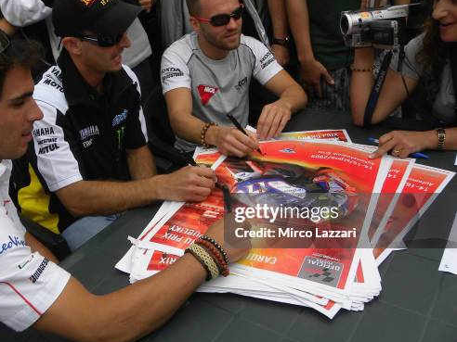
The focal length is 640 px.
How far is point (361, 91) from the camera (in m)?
1.807
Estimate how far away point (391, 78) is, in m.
1.821
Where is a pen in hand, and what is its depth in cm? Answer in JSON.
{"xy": [410, 155], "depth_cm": 159.1}
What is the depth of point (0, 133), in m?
1.344
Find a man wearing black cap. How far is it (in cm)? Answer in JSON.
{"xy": [95, 126], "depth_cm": 176.0}
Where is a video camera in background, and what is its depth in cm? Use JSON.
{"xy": [378, 26], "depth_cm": 166.6}
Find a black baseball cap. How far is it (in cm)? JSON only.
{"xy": [91, 9], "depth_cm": 165.4}
